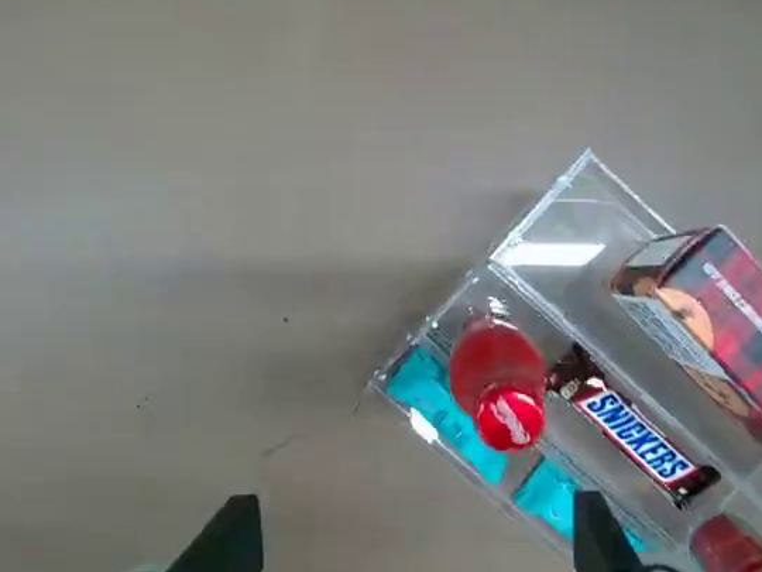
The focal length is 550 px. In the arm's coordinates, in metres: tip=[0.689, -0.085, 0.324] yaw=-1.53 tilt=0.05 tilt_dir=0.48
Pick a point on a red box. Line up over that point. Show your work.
Red box: at (747, 338)
Going straight down, the gripper lands at: (451, 346)
Error right in the picture ≈ 0.136 m
Error up in the picture ≈ 0.035 m
Picture right, in the arm's axes = (cos(yaw), sin(yaw)) = (cos(-1.53), sin(-1.53)) = (0.041, -0.999)
Picture up, in the arm's axes = (-sin(yaw), cos(yaw)) = (0.999, 0.041)
Move = error right · picture right + error up · picture up = 0.136 · (0.041, -0.999) + 0.035 · (0.999, 0.041) = (0.041, -0.134) m
Target = tip + move = (0.689, -0.085) + (0.041, -0.134) = (0.730, -0.219) m
Length of the move = √(0.041² + (-0.134)²) = 0.140 m
Lined up already (within 0.02 m)? 0.140 ≥ 0.02, so no
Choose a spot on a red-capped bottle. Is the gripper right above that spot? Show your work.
Red-capped bottle: at (496, 382)
Going straight down, the gripper lands at: (451, 346)
Error right in the picture ≈ 0.025 m
Error up in the picture ≈ 0.019 m, after correcting for the viewing angle (in raw pixels, the point is below the landing spot)
Picture right, in the arm's axes = (cos(yaw), sin(yaw)) = (cos(-1.53), sin(-1.53)) = (0.041, -0.999)
Picture up, in the arm's axes = (-sin(yaw), cos(yaw)) = (0.999, 0.041)
Move = error right · picture right + error up · picture up = 0.025 · (0.041, -0.999) + 0.019 · (0.999, 0.041) = (0.020, -0.024) m
Target = tip + move = (0.689, -0.085) + (0.020, -0.024) = (0.709, -0.109) m
Length of the move = √(0.020² + (-0.024)²) = 0.031 m
Lined up (within 0.02 m)? 0.031 ≥ 0.02, so no
